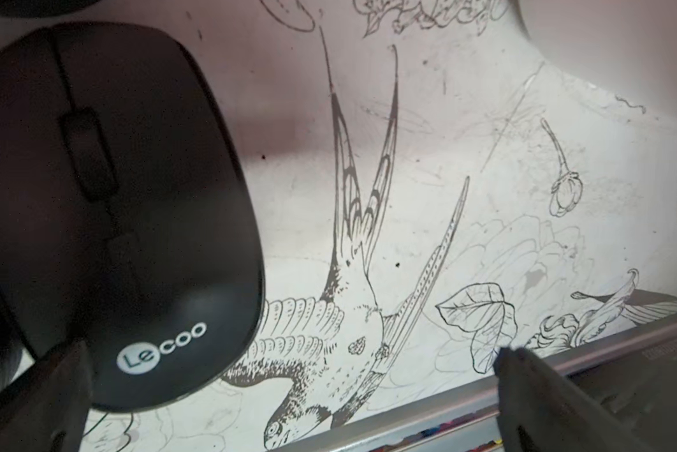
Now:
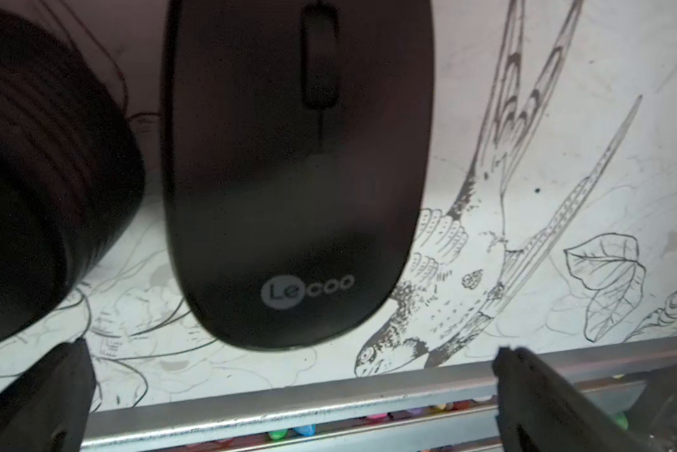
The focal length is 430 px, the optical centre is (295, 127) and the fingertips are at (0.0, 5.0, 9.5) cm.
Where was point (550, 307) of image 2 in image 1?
[436, 353]
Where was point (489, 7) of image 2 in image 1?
[317, 139]
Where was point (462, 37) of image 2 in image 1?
[299, 164]
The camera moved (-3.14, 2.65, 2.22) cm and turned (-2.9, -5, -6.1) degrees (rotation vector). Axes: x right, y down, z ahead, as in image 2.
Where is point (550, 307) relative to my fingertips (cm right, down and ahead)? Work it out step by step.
In image 1: (436, 353)
Lens distortion: small
Without the rotation = (436, 353) rotated by (2.9, 5, 6.1) degrees = (450, 348)
Shift in x = 450 - 550 = -100 px
Pixels from centre = 450 - 295 = 155 px
Depth = (focal length * move right - pixels from centre * move ahead) / shift = (430 * (-3.14) - 155 * 2.22) / (-100) = (-1350.2 - 344.1) / (-100) = -1694.3 / (-100) = 16.9 cm
Right of the camera ≈ 10.1 cm
Down from the camera ≈ 6.6 cm
From the fingertips = (right, down, depth) - fingertips = (10.1, 6.6, 16.9) - (0.0, 5.0, 9.5) = (10.1, 1.6, 7.4) cm
Between the fingers? no
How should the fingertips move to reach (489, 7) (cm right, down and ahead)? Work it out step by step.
In image 1: (317, 139)
Lens distortion: small
Without the rotation = (317, 139) rotated by (2.9, 5, 6.1) degrees = (355, 122)
Shift in x = 355 - 489 = -134 px
Pixels from centre = 355 - 295 = 60 px
Depth = (focal length * move right - pixels from centre * move ahead) / shift = (430 * (-3.14) - 60 * 2.22) / (-134) = (-1350.2 - 133.2) / (-134) = -1483.4 / (-134) = 11.1 cm
Right of the camera ≈ 5.0 cm
Down from the camera ≈ -2.9 cm
From the fingertips = (right, down, depth) - fingertips = (5.0, -2.9, 11.1) - (0.0, 5.0, 9.5) = (5.0, -7.9, 1.6) cm
Between the fingers? no
